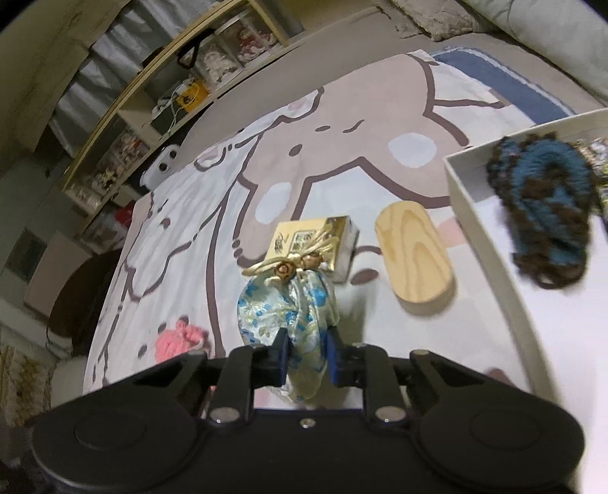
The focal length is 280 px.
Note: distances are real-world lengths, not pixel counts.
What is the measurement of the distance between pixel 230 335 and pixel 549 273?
0.841ft

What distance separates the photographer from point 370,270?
0.218 meters

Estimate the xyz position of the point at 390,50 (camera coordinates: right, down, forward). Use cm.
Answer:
(17.3, -46.0, 46.5)

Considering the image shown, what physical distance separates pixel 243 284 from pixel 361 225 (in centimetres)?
12.8

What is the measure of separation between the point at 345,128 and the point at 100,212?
1.605 metres

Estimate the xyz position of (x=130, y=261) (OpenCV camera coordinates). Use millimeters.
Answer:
(-345, -5, 465)

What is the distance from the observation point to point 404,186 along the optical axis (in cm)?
24.0

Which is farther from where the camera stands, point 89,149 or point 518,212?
point 89,149

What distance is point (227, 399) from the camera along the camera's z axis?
0.199 feet

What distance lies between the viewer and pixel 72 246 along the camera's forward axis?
1.317 meters

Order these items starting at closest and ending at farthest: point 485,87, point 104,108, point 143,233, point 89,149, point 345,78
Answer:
point 485,87, point 345,78, point 143,233, point 89,149, point 104,108

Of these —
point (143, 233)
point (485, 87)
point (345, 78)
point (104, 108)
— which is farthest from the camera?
point (104, 108)

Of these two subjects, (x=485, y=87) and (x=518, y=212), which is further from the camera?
(x=485, y=87)

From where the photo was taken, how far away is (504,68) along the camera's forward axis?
0.814 ft

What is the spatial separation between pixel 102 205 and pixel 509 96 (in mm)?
1735

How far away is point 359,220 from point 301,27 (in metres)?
1.131

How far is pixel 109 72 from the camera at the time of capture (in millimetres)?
909

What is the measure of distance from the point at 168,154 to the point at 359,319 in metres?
1.081

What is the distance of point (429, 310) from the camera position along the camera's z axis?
0.560 feet

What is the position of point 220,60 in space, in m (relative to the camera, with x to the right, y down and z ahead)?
(-0.348, -0.780, 0.843)

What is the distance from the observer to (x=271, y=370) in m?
0.092

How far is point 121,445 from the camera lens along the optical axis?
0.123 ft

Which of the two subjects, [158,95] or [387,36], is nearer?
[387,36]
